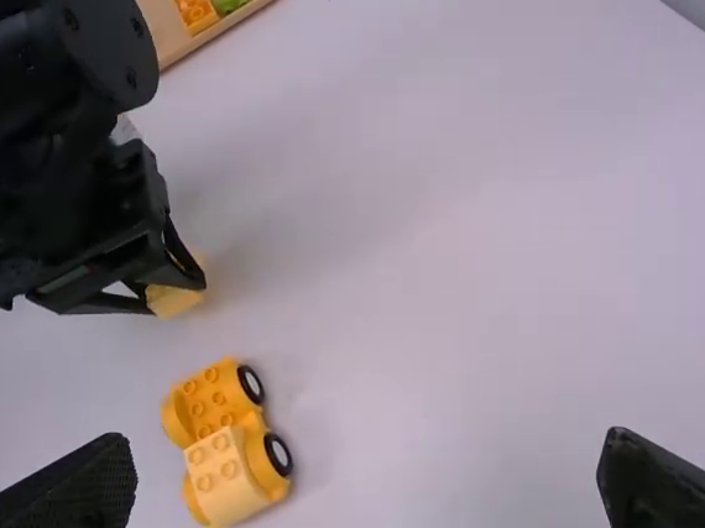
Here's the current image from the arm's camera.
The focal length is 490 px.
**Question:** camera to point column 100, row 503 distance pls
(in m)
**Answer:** roughly 0.084 metres

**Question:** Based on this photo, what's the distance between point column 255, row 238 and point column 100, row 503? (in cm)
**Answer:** roughly 29.5 centimetres

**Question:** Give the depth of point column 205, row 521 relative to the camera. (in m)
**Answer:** roughly 0.271 metres

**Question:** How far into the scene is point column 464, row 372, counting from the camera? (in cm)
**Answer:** roughly 29.3 centimetres

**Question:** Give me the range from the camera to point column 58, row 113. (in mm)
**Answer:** roughly 172 millimetres

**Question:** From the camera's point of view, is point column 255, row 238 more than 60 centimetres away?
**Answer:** no

